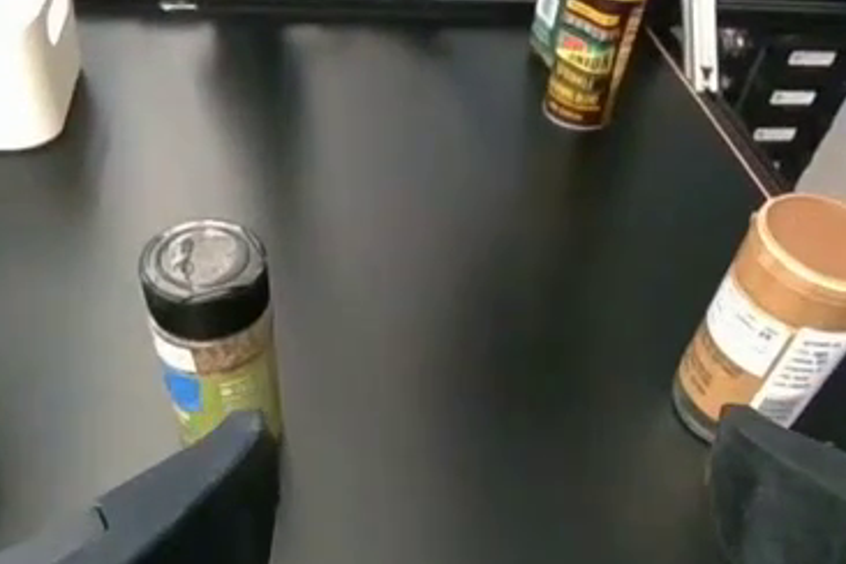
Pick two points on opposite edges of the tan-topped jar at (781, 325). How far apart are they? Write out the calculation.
Real size ≈ 5.7 cm
Opposite edges: (715, 292), (845, 357)
Size in pixels = √((845 − 715)² + (357 − 292)²) = 145 px
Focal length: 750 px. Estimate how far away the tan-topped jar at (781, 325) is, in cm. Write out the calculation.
Distance from the camera = focal length × real size / size in pixels = 750 × 5.7 / 145 = 29.5 cm
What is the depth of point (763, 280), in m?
0.296
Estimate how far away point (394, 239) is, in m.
0.440
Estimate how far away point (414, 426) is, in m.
0.351
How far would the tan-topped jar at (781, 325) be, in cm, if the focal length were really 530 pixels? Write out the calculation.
Distance from the camera = focal length × real size / size in pixels = 530 × 5.7 / 145 = 20.8 cm
